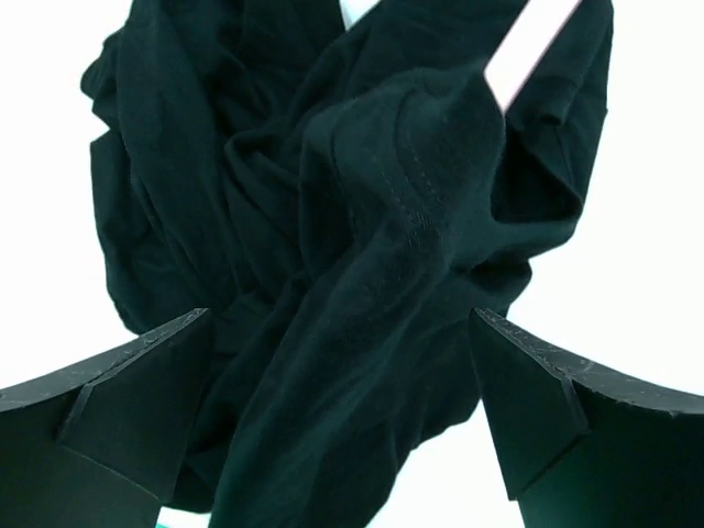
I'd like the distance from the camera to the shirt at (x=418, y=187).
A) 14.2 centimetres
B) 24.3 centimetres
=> A)
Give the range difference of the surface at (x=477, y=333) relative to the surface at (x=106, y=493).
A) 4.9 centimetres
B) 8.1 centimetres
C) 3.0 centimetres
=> A)
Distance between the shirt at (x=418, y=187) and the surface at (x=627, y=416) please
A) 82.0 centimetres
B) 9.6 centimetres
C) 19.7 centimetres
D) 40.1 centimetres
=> B)
